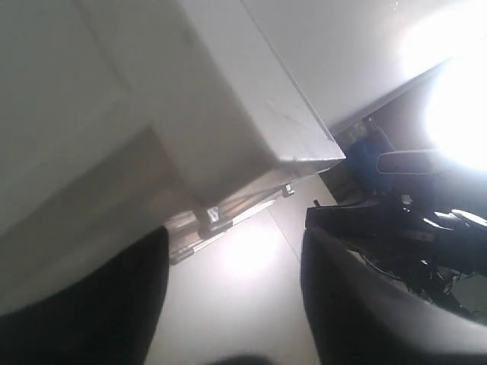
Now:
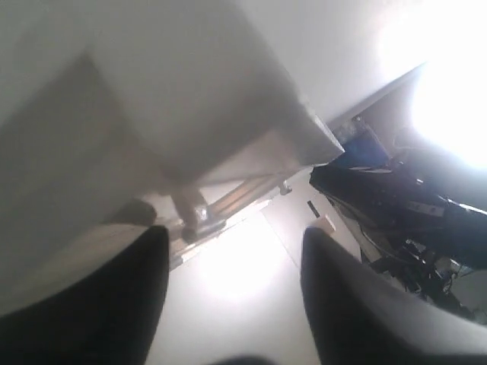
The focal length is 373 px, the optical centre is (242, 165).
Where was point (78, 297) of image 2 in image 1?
on the gripper
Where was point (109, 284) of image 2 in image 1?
on the gripper
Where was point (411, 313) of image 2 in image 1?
on the gripper
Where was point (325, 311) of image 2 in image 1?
on the gripper
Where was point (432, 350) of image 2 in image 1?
on the gripper
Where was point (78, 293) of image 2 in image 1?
on the gripper
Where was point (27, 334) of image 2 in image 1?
on the gripper
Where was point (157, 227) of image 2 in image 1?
on the gripper
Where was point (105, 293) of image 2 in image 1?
on the gripper
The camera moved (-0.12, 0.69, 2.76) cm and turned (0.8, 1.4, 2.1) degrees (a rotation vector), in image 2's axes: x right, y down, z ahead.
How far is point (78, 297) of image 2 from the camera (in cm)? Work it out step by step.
Same point in image 1: it moves with the camera, so can't triangulate
Depth ≈ 7.1 cm
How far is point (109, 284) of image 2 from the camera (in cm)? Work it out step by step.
Same point in image 1: it moves with the camera, so can't triangulate
Depth ≈ 7.7 cm
